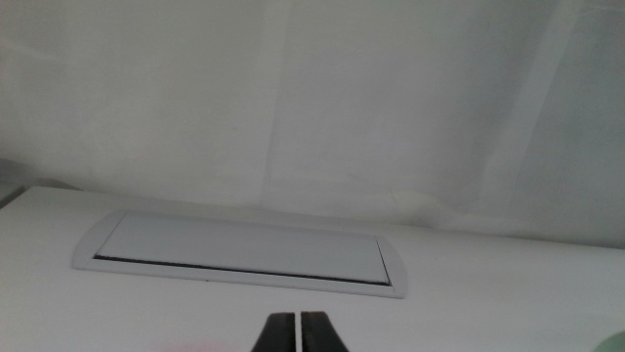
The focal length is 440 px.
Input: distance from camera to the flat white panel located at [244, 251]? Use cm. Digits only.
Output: 46.5
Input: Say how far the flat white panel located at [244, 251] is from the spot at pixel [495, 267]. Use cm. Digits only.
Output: 28.6
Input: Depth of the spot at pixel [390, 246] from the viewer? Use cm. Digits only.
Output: 52.0
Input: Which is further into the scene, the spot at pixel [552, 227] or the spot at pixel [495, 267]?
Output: spot at pixel [552, 227]
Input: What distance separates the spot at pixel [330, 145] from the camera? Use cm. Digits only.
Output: 53.5
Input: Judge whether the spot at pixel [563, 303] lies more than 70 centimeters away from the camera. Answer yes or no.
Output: no
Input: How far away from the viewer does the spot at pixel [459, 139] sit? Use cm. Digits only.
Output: 54.1
